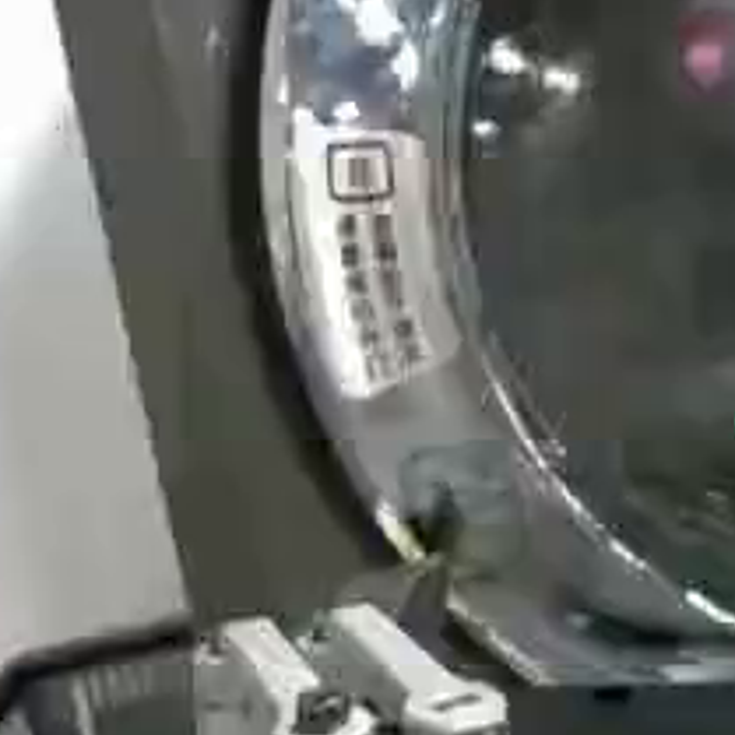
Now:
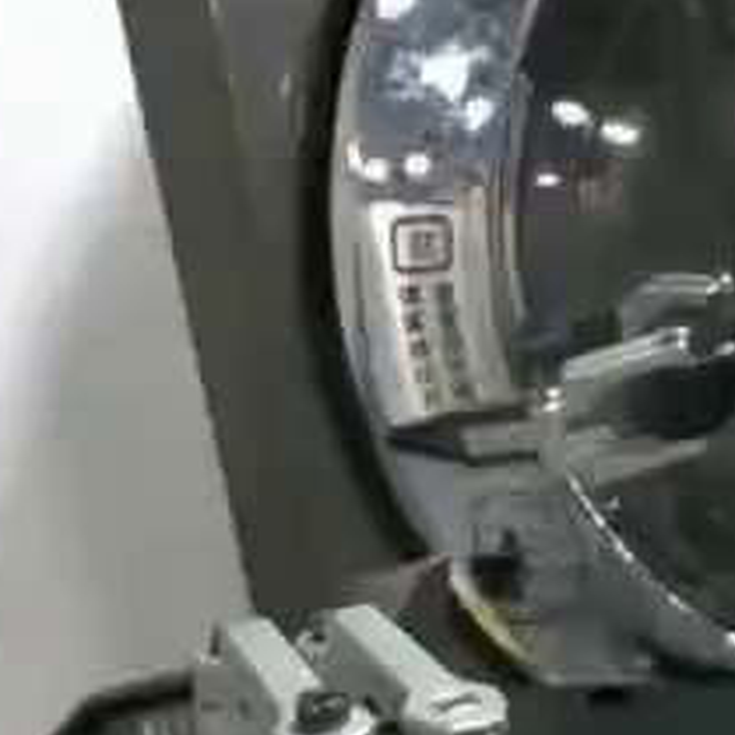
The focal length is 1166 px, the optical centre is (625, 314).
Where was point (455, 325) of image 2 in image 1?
[393, 260]
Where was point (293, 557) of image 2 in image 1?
[218, 502]
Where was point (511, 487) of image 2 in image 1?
[451, 439]
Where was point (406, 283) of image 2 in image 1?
[342, 212]
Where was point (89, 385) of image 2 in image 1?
[20, 336]
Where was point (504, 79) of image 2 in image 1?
out of view
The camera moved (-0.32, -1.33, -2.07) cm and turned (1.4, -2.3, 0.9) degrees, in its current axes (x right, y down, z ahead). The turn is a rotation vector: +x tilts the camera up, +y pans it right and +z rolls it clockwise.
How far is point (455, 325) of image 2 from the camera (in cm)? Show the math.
Match in image 1: (393, 260)
Lens distortion: small
Corrected for the turn = (393, 260) rotated by (-1.4, 2.3, -0.9) degrees = (441, 292)
Disparity in y = 292 − 325 = -33 px
Pixels from centre = 292 − 314 = -22 px
Depth = (focal length × move down − pixels from centre × move ahead) ÷ disparity = (1166 × (-1.33) − (-22) × (-2.07)) ÷ (-33) = (-1550.78 − 45.54) ÷ (-33) = -1596.32 ÷ (-33) = 48.4 cm
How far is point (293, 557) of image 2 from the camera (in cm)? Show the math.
Match in image 1: (218, 502)
Lens distortion: small
Corrected for the turn = (218, 502) rotated by (-1.4, 2.3, -0.9) degrees = (271, 535)
Disparity in x = 271 − 293 = -22 px
Pixels from centre = 271 − 625 = -354 px
Depth = (focal length × move right − pixels from centre × move ahead) ÷ disparity = (1166 × (-0.32) − (-354) × (-2.07)) ÷ (-22) = (-373.12 − 732.78) ÷ (-22) = -1105.9 ÷ (-22) = 50.3 cm
